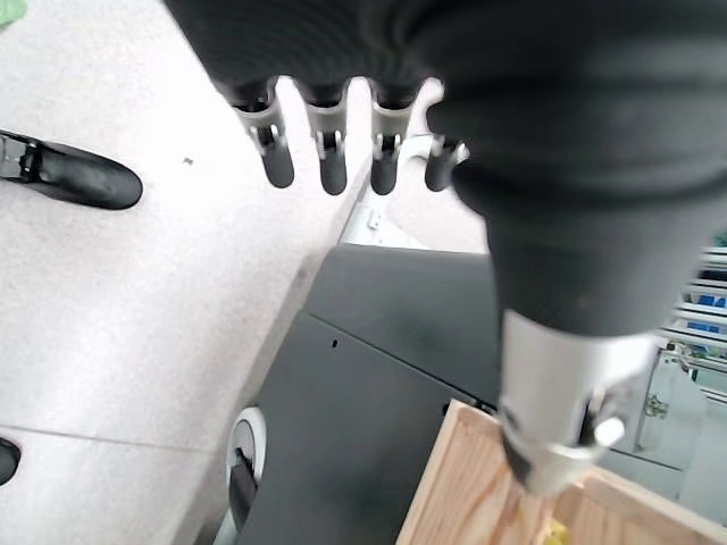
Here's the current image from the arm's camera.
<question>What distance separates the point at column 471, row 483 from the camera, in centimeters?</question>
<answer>about 18 cm</answer>
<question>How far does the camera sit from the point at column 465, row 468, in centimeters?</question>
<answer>about 18 cm</answer>
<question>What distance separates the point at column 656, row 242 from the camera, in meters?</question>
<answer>about 0.05 m</answer>
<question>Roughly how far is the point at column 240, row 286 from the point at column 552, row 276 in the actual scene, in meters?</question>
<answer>about 0.52 m</answer>
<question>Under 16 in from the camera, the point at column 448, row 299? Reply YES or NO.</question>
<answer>YES</answer>
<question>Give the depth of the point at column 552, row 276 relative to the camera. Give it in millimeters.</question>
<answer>about 57 mm</answer>
